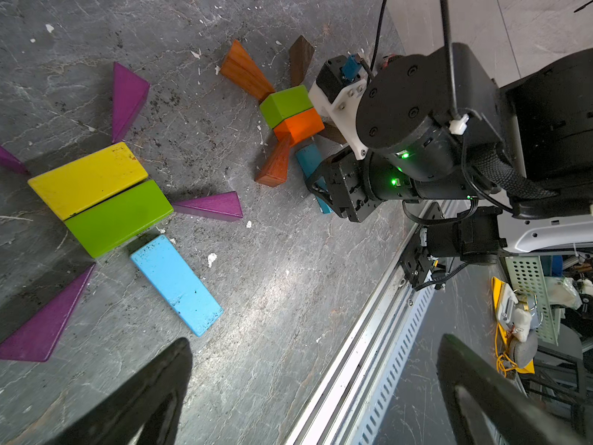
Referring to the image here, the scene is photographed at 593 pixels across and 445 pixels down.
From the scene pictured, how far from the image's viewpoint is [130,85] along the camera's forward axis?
0.20m

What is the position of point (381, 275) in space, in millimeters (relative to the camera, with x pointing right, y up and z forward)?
(140, -80, 402)

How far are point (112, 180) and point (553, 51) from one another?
2.416 ft

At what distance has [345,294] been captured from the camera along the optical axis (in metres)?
0.35

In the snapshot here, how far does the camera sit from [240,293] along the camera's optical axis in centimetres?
26.6

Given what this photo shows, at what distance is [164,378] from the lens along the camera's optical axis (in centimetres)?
8.3

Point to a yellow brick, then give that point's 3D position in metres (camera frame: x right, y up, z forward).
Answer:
(87, 179), at (-0.145, 0.028, 0.184)

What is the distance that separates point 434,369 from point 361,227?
0.30 metres

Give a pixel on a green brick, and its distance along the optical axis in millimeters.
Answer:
(118,217), 191 millimeters

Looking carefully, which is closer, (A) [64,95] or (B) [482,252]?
(A) [64,95]

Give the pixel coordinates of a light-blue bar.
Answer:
(177, 284)

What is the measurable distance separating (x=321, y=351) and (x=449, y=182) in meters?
0.24

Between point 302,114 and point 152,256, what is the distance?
0.22m

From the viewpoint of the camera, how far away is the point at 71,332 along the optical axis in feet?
0.63

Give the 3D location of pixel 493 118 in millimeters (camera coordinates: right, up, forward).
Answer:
(115, 57, 134)

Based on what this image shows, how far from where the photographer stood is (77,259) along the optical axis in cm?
19.9

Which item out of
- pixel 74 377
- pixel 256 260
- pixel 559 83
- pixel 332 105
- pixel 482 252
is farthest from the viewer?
pixel 482 252

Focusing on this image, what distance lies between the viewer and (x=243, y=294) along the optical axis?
26.7 centimetres

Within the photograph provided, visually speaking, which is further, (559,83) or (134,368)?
(134,368)

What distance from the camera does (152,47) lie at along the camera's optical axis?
0.24 meters
